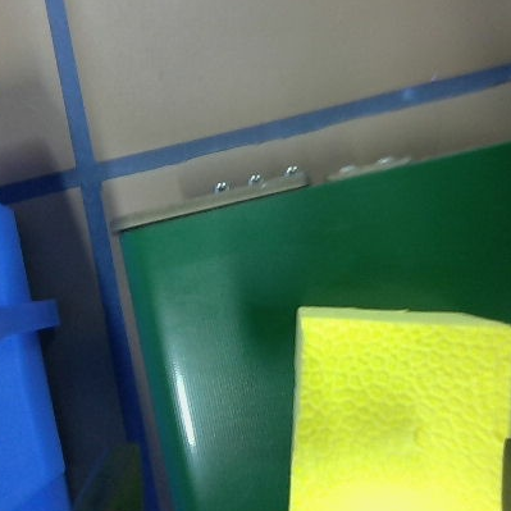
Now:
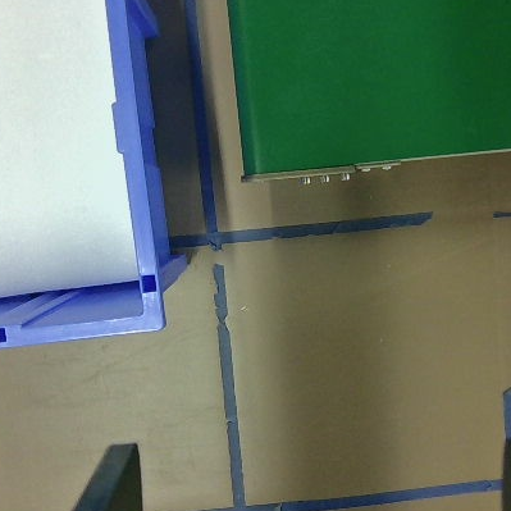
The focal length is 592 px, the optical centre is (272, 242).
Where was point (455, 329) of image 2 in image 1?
out of view
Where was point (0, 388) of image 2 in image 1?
out of view
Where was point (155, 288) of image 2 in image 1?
out of view
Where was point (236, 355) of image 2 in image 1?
out of view
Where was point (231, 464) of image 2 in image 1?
out of view
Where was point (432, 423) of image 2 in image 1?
out of view
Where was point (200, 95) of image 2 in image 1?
[132, 402]
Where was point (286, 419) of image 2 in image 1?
out of view
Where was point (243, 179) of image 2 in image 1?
out of view
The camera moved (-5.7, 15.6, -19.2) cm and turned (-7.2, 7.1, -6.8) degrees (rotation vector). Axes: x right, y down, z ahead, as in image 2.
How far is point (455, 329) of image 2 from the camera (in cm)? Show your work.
Same point in image 1: out of view, so can't triangulate
Estimated depth ≈ 51.3 cm
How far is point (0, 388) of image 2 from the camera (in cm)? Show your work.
Same point in image 1: out of view, so can't triangulate
Estimated depth ≈ 51.3 cm
